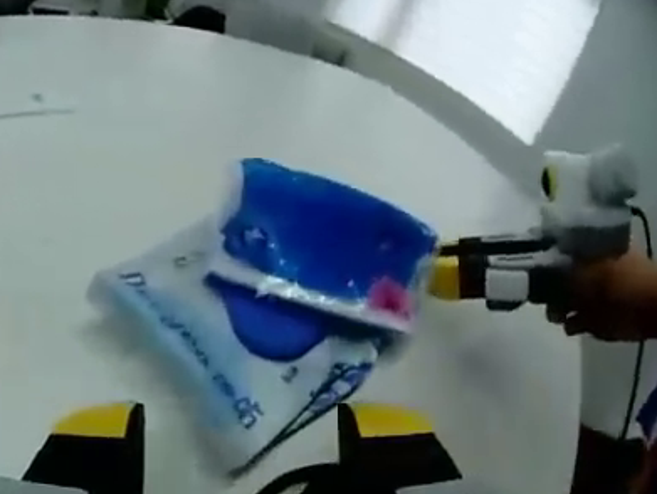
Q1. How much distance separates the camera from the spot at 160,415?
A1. 131 mm.

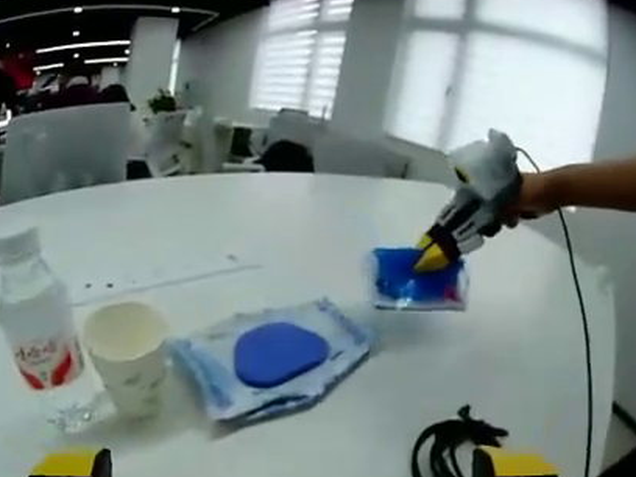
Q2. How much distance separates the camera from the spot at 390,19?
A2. 2356 mm.

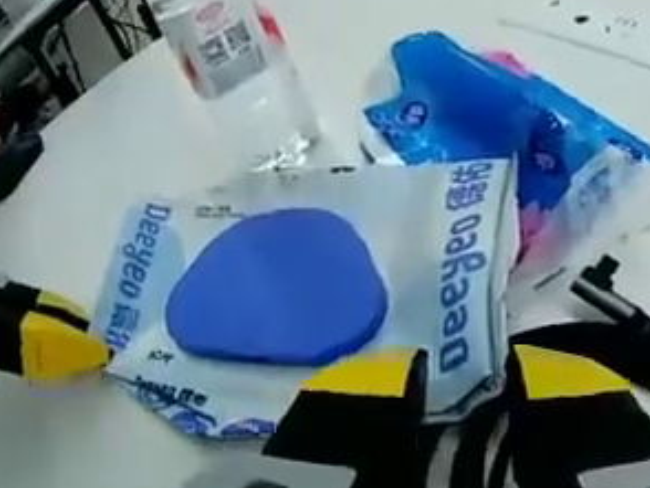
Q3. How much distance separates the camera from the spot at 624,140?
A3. 183 mm.

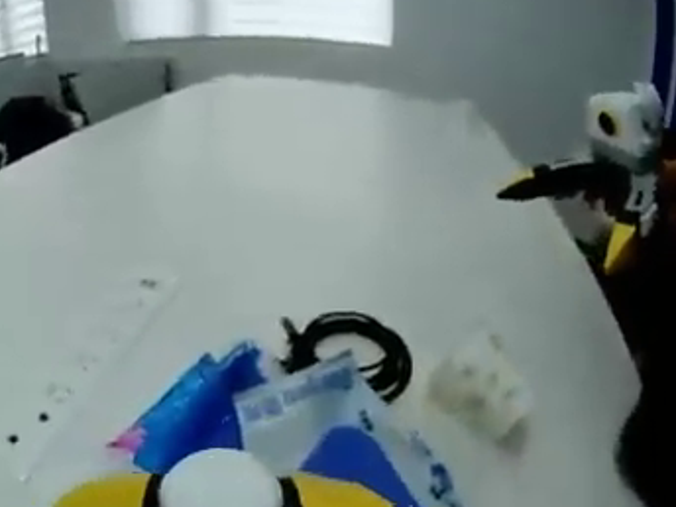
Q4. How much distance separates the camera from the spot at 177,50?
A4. 2245 mm.

